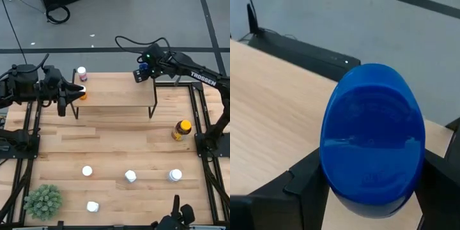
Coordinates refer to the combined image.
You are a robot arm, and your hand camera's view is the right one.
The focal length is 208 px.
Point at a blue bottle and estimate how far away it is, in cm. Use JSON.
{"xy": [371, 136], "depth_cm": 7.6}
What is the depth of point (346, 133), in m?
0.076
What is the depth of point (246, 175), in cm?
17.8
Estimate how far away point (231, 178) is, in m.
0.178
